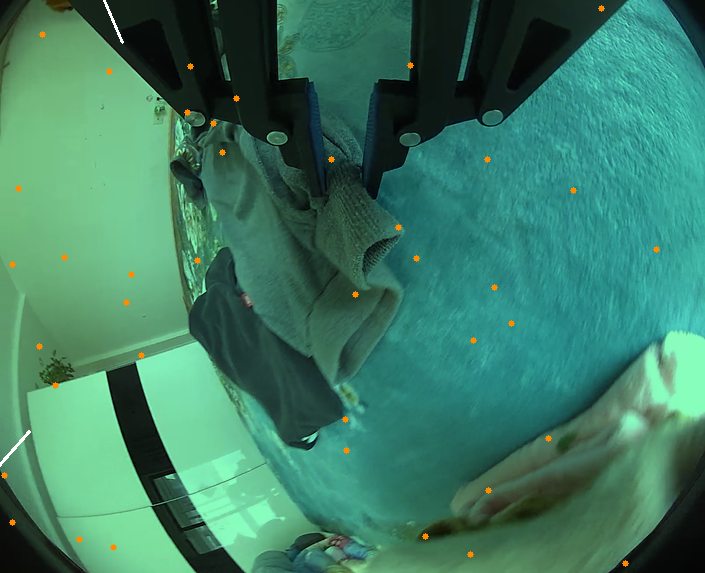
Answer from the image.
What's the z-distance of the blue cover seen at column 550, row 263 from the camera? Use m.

0.106

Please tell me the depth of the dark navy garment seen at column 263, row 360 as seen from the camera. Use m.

0.382

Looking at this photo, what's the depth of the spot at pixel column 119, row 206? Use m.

1.678

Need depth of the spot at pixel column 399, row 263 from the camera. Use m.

0.185

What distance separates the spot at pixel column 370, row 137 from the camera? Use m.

0.082

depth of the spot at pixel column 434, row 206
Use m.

0.153

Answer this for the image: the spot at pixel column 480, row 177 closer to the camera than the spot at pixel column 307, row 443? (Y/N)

Y

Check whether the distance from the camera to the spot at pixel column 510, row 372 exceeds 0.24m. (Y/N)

N

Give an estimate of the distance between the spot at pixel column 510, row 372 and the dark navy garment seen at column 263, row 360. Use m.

0.348

